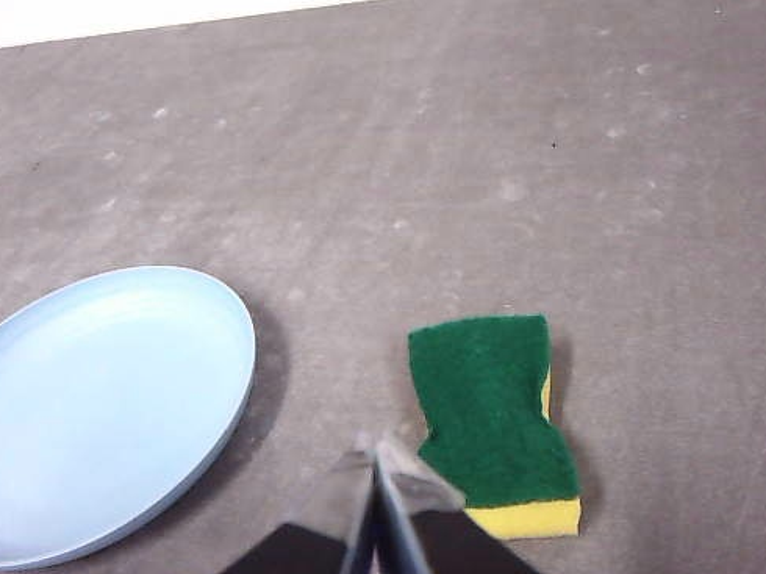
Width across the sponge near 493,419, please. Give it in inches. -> I'd estimate 2.3 in.
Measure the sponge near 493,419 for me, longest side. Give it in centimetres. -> Somewhere around 10.3 cm.
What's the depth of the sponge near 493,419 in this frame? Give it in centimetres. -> Depth: 30.2 cm.
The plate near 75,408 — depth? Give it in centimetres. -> It's roughly 40.6 cm from the lens.
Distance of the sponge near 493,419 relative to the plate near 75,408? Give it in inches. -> The distance is about 9.7 in.
